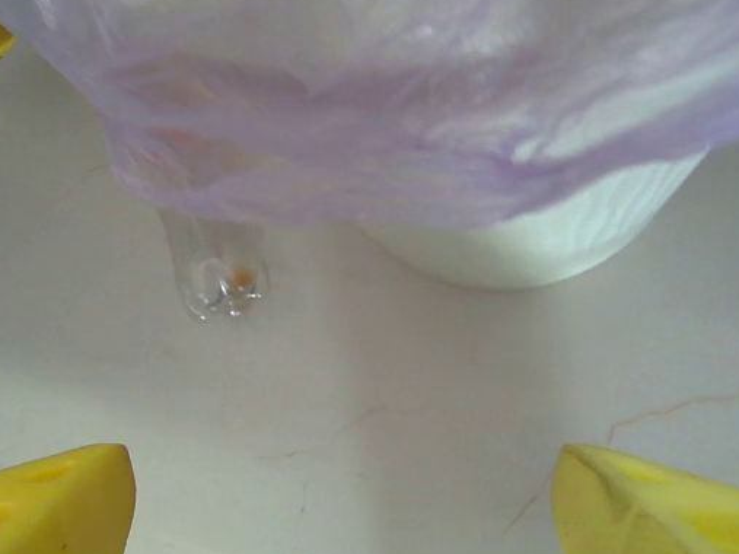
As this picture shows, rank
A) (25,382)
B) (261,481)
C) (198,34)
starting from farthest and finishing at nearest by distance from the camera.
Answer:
(25,382) > (261,481) > (198,34)

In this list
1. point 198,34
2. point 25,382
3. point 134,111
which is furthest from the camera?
point 25,382

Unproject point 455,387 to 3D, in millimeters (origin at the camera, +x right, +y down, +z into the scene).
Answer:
(52, 67, 355)

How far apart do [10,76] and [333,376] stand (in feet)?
1.491

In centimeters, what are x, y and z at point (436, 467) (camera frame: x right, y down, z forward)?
(4.0, 11.4, 34.6)

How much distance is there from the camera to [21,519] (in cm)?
6.7

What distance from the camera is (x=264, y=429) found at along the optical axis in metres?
0.380

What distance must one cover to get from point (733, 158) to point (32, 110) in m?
0.568

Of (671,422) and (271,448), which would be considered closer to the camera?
(671,422)

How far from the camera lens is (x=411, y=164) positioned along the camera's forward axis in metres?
0.106

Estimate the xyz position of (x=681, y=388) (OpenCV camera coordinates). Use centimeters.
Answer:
(17.1, 6.1, 32.4)

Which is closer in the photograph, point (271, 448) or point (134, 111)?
point (134, 111)

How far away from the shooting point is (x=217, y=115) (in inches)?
4.37

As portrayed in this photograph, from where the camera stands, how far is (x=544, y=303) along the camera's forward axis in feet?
1.161

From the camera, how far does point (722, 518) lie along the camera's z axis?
7.4 centimetres

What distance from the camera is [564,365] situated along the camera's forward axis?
34.2 centimetres

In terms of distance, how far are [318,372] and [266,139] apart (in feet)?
0.928

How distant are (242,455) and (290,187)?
29.8 centimetres

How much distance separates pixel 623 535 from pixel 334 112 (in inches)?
3.08

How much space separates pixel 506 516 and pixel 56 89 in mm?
522

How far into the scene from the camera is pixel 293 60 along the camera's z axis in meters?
0.094

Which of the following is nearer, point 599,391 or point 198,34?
point 198,34

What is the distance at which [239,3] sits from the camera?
89 millimetres
